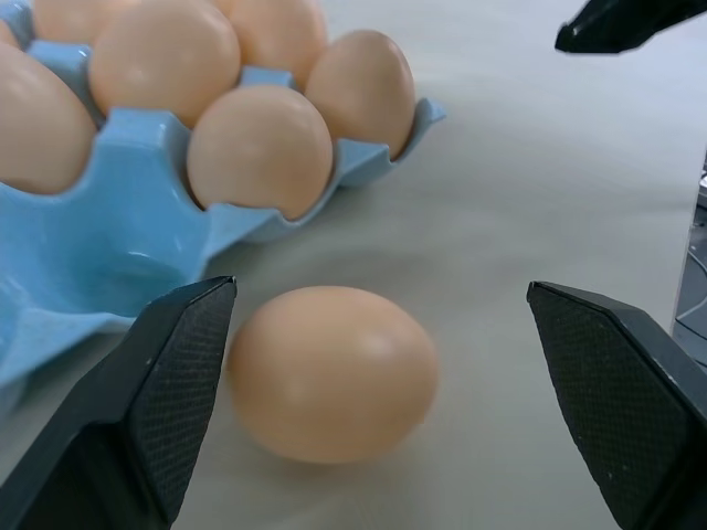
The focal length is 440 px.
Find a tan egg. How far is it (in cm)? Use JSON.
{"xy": [333, 367], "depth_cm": 8.9}
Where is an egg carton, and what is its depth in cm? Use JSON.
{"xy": [94, 251], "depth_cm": 12.8}
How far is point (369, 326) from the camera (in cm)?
9.6
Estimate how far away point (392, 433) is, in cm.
9.2
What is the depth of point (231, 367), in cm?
9.8
